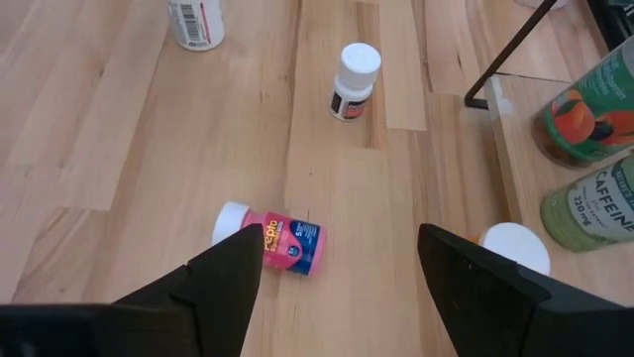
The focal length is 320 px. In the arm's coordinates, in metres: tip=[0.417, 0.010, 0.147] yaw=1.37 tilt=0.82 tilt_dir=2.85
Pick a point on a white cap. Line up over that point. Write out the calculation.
White cap: at (509, 239)
Going straight down, the gripper lands at: (308, 292)
Gap right in the image ≈ 0.127 m
Gap up in the image ≈ 0.027 m
Image right, in the arm's axes = (cos(yaw), sin(yaw)) = (cos(1.37), sin(1.37)) = (0.199, 0.980)
Image up, in the arm's axes = (-sin(yaw), cos(yaw)) = (-0.980, 0.199)
Move = gap right × image right + gap up × image up = 0.127 × (0.199, 0.980) + 0.027 × (-0.980, 0.199) = (-0.001, 0.130) m
Target = tip + move = (0.417, 0.010) + (-0.001, 0.130) = (0.416, 0.140) m
Length of the move = √((-0.001)² + 0.130²) = 0.130 m
Already lined up (within 0.02 m)? 0.130 ≥ 0.02, so no
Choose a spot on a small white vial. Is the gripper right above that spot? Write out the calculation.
Small white vial: at (360, 64)
Going straight down, the gripper lands at: (308, 292)
Gap right in the image ≈ 0.033 m
Gap up in the image ≈ 0.164 m
Image right, in the arm's axes = (cos(yaw), sin(yaw)) = (cos(1.37), sin(1.37)) = (0.199, 0.980)
Image up, in the arm's axes = (-sin(yaw), cos(yaw)) = (-0.980, 0.199)
Move = gap right × image right + gap up × image up = 0.033 × (0.199, 0.980) + 0.164 × (-0.980, 0.199) = (-0.154, 0.065) m
Target = tip + move = (0.417, 0.010) + (-0.154, 0.065) = (0.263, 0.075) m
Length of the move = √((-0.154)² + 0.065²) = 0.167 m
Lined up (within 0.02 m)? 0.167 ≥ 0.02, so no
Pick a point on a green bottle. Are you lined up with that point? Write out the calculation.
Green bottle: at (588, 207)
Going straight down, the gripper lands at: (308, 292)
Gap right in the image ≈ 0.173 m
Gap up in the image ≈ 0.043 m
Image right, in the arm's axes = (cos(yaw), sin(yaw)) = (cos(1.37), sin(1.37)) = (0.199, 0.980)
Image up, in the arm's axes = (-sin(yaw), cos(yaw)) = (-0.980, 0.199)
Move = gap right × image right + gap up × image up = 0.173 × (0.199, 0.980) + 0.043 × (-0.980, 0.199) = (-0.008, 0.178) m
Target = tip + move = (0.417, 0.010) + (-0.008, 0.178) = (0.409, 0.188) m
Length of the move = √((-0.008)² + 0.178²) = 0.178 m
Lined up (within 0.02 m)? 0.178 ≥ 0.02, so no
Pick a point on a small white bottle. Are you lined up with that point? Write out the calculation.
Small white bottle: at (194, 14)
Going straight down, the gripper lands at: (308, 292)
Gap right in the image ≈ -0.110 m
Gap up in the image ≈ 0.230 m
Image right, in the arm's axes = (cos(yaw), sin(yaw)) = (cos(1.37), sin(1.37)) = (0.199, 0.980)
Image up, in the arm's axes = (-sin(yaw), cos(yaw)) = (-0.980, 0.199)
Move = gap right × image right + gap up × image up = -0.110 × (0.199, 0.980) + 0.230 × (-0.980, 0.199) = (-0.247, -0.062) m
Target = tip + move = (0.417, 0.010) + (-0.247, -0.062) = (0.170, -0.052) m
Length of the move = √((-0.247)² + (-0.062)²) = 0.255 m
Lined up (within 0.02 m)? 0.255 ≥ 0.02, so no
